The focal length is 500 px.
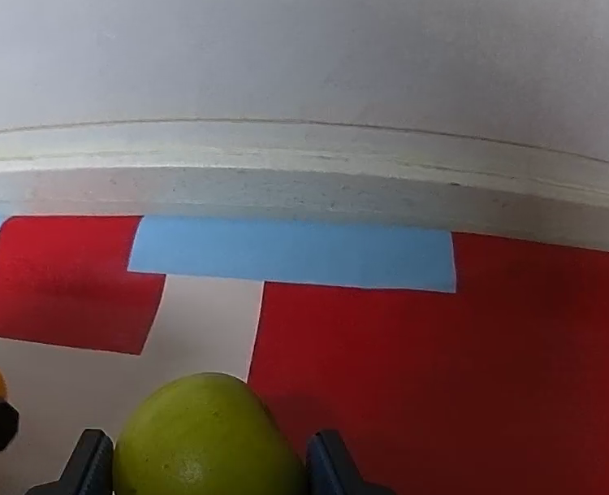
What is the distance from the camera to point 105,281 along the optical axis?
0.23m

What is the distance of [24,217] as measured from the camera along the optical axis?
253 mm

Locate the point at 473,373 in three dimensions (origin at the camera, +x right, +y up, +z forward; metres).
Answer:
(0.070, -0.048, 0.190)

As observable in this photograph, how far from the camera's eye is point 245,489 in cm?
8.9

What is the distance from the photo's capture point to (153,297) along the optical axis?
22.2 cm

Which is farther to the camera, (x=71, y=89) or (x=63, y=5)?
(x=71, y=89)

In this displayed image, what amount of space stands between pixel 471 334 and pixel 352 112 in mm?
119

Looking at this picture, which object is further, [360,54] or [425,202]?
[425,202]

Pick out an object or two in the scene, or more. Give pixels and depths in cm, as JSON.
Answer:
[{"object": "large green fruit", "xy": [209, 471], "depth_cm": 8.9}, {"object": "patterned mat", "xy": [487, 365], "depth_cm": 19.4}]

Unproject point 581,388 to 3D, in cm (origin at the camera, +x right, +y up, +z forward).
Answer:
(12.2, -5.5, 18.6)

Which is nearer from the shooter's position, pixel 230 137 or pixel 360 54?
pixel 360 54

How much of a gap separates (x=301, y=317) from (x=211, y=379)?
0.11 m

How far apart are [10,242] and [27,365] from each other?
0.09 meters

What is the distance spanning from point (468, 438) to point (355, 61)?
171 mm

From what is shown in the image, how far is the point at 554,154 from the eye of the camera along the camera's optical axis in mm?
245

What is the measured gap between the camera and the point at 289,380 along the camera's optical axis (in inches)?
7.47

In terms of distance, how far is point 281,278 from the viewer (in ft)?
0.76

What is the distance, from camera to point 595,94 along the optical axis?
0.22 meters
